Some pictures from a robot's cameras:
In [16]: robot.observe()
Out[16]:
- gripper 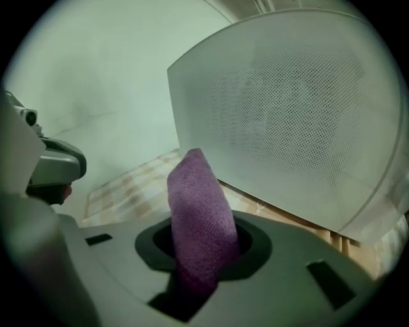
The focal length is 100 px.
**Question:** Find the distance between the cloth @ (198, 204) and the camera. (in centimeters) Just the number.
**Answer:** 6.6

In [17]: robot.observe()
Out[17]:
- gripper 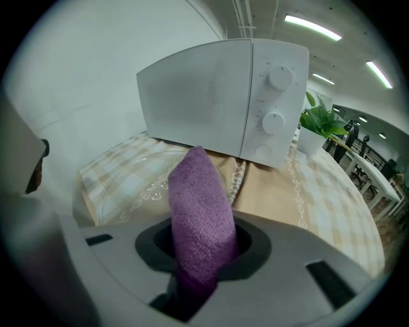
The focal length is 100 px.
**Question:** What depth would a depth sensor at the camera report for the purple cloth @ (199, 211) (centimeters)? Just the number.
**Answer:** 6.4

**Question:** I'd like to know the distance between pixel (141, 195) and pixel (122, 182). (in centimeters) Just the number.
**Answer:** 7.6

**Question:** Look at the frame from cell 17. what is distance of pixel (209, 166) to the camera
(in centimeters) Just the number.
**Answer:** 10.4

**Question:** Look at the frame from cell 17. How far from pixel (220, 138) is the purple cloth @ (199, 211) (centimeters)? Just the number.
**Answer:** 18.6

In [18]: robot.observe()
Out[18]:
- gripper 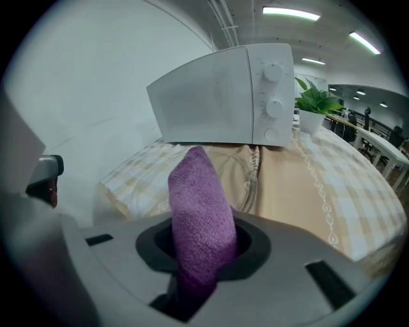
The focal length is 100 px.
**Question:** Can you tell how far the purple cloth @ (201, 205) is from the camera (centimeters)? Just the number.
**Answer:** 6.8

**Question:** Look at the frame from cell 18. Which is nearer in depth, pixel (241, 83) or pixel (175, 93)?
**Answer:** pixel (241, 83)

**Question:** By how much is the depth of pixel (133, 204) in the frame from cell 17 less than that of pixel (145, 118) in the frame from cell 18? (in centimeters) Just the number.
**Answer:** 41.4

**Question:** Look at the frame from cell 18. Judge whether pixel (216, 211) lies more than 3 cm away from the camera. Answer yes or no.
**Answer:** yes

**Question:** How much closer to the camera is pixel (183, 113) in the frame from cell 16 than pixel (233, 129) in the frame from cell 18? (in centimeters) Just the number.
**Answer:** 6.4

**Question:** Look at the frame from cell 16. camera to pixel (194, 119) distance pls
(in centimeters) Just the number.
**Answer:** 16.9

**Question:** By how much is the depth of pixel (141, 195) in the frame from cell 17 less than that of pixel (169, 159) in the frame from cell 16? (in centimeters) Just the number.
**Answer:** 18.0

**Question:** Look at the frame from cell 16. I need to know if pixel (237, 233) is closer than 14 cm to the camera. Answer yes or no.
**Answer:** yes

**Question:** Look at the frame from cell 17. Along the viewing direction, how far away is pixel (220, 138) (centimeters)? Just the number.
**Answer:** 22.1

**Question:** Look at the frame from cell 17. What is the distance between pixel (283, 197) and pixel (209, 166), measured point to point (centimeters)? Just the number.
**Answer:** 15.9

